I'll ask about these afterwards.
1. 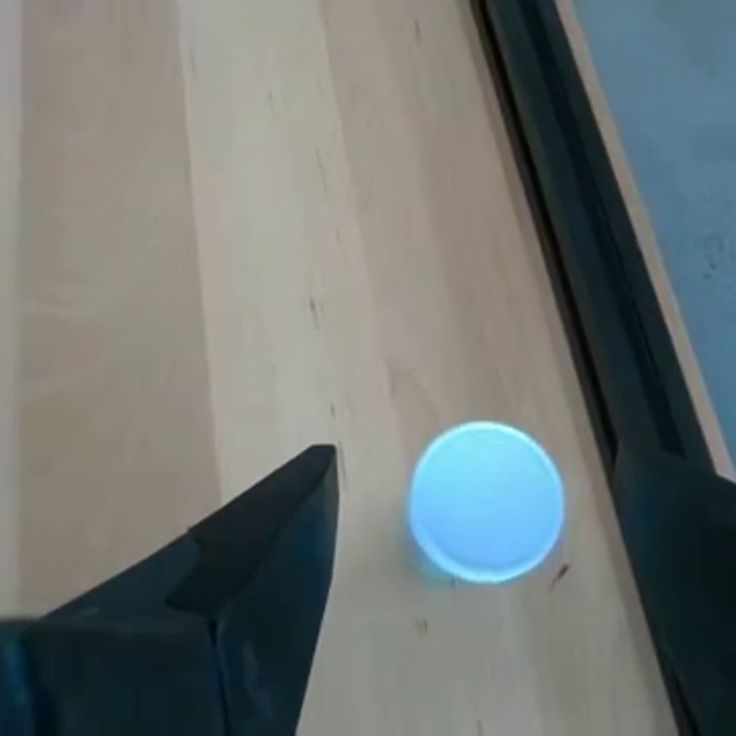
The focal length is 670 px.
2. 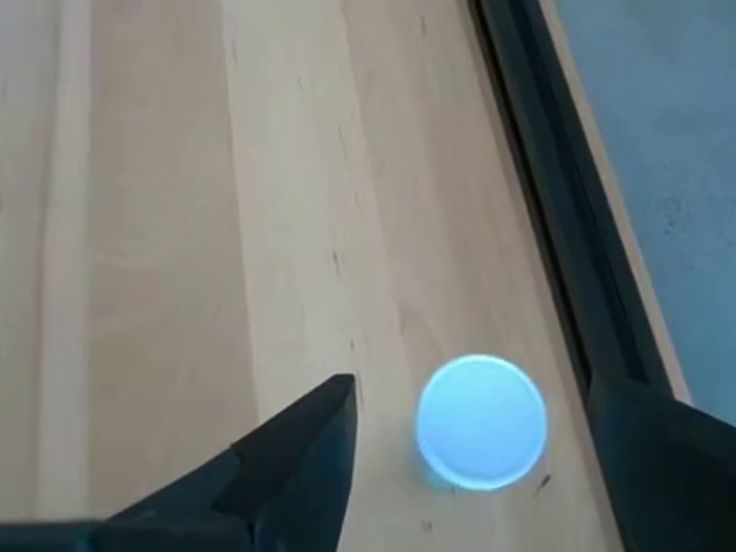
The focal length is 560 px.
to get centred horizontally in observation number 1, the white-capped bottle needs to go left.
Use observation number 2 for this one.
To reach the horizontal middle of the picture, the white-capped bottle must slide left.
